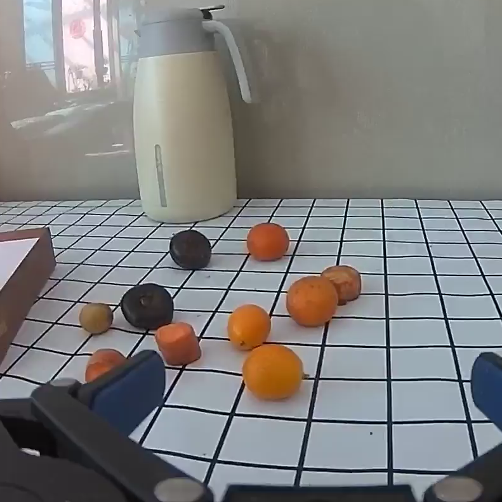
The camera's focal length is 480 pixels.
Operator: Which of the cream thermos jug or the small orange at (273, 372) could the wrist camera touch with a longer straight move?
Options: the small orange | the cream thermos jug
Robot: the cream thermos jug
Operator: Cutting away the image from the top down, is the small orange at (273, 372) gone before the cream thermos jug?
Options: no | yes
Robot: no
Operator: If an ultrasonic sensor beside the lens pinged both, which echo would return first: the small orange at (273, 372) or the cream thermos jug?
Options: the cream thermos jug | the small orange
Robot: the small orange
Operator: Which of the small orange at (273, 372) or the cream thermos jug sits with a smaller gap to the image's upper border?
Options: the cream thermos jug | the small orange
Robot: the cream thermos jug
